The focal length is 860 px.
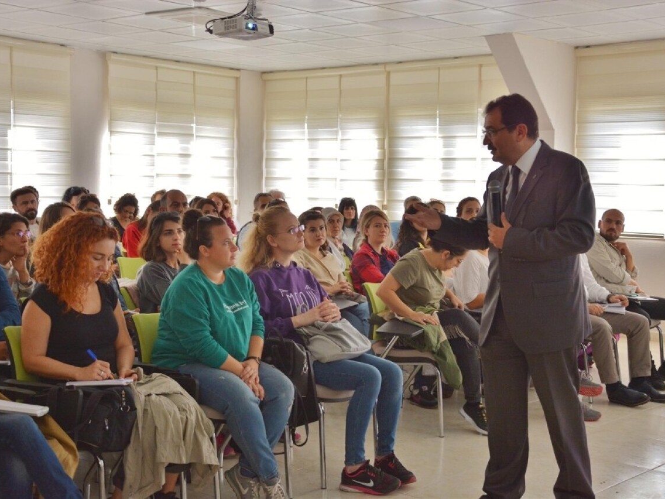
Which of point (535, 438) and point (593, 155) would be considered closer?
point (535, 438)

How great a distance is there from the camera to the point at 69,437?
3087 millimetres

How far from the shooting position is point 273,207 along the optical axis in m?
4.37

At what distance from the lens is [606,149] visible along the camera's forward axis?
9.03 meters

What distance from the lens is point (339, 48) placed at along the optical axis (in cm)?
956

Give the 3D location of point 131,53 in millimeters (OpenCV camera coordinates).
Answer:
(-2423, -2360, 10399)

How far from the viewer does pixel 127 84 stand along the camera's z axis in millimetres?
10524

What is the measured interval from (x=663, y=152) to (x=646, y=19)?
1663 millimetres

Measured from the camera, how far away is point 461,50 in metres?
9.48

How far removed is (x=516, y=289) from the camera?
3.19 meters

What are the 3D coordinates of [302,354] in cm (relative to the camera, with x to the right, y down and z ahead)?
(-13, 47, 386)

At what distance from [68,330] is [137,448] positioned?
0.54 m

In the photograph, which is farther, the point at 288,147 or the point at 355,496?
the point at 288,147

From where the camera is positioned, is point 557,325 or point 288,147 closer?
point 557,325

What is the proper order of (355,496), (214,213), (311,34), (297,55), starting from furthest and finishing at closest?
(297,55) > (311,34) > (214,213) > (355,496)

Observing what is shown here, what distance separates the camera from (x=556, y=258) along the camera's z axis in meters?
3.15

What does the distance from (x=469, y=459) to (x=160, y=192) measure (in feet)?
20.0

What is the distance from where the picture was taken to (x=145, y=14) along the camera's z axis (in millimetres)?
7739

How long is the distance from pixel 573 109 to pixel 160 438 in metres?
7.20

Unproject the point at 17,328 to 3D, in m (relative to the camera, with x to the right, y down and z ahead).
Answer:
(-1.20, 0.30, 3.28)

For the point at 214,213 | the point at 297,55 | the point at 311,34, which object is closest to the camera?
the point at 214,213

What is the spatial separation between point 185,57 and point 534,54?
4.37 meters

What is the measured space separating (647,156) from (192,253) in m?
6.34
